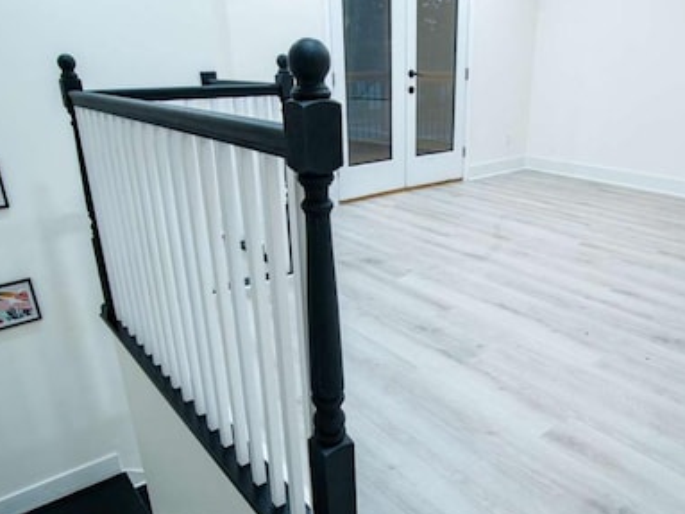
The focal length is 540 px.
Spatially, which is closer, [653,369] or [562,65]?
[653,369]

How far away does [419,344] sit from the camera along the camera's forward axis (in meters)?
2.47

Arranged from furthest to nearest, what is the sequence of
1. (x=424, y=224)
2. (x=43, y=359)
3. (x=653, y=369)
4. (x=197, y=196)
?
1. (x=424, y=224)
2. (x=43, y=359)
3. (x=653, y=369)
4. (x=197, y=196)

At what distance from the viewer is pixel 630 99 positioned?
499cm

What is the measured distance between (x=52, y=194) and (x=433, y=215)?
107 inches

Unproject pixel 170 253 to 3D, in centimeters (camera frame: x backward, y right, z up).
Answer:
(-164, -49, 1)

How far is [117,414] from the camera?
3396 millimetres

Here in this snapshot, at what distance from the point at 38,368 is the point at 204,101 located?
1.73m

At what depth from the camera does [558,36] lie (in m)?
5.49

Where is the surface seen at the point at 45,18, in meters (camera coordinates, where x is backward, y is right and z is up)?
(-2.78, -1.39, 1.12)

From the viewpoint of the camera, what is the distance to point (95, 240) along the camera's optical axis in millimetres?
2559

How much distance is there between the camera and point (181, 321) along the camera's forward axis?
5.69 ft

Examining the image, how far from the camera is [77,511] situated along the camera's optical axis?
3.25m

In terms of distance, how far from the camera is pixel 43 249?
9.85 ft

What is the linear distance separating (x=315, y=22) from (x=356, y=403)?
3222 mm

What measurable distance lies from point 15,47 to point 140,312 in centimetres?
148

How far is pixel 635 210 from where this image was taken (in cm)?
440

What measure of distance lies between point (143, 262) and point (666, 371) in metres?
2.08

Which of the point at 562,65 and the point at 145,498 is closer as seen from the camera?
the point at 145,498

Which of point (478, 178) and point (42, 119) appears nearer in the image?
point (42, 119)

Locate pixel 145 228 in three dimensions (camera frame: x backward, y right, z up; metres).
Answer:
(-1.79, -0.61, 0.09)

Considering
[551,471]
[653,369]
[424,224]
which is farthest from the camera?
[424,224]

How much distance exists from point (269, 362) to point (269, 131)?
559 mm
